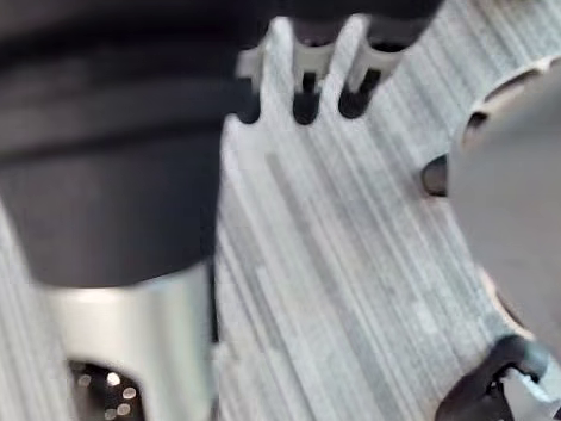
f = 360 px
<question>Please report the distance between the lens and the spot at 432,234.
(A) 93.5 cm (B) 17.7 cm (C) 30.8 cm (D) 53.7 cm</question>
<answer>D</answer>
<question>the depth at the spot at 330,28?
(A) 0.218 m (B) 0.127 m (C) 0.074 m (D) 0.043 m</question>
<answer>B</answer>
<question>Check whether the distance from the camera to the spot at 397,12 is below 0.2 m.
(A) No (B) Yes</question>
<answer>B</answer>
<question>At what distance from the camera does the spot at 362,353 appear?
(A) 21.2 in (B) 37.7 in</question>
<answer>A</answer>
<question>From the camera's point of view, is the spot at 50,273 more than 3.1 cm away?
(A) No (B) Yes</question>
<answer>B</answer>
